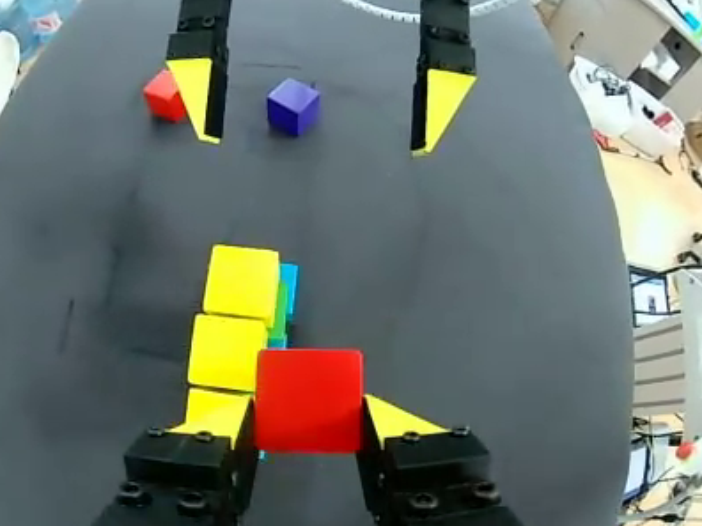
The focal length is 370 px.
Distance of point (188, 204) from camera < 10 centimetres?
No
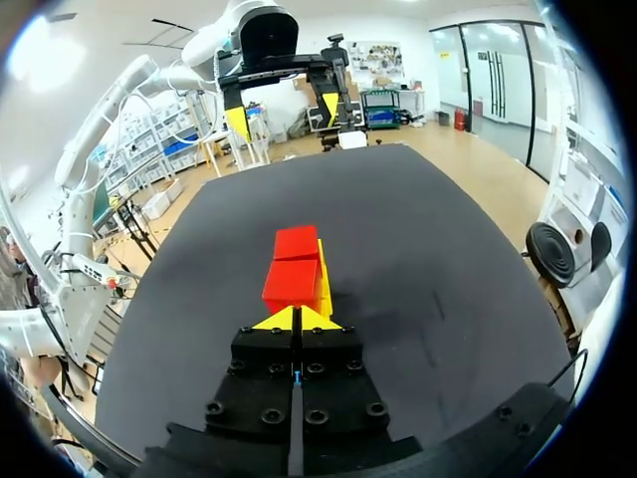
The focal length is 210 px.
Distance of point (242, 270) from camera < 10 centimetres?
No
